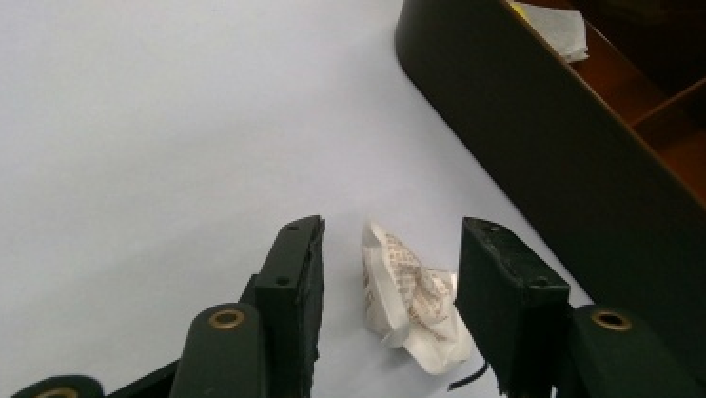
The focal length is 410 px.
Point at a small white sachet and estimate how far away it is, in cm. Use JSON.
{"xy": [410, 290], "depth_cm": 13.8}
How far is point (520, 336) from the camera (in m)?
0.07
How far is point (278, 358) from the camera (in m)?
0.07
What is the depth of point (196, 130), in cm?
17.3
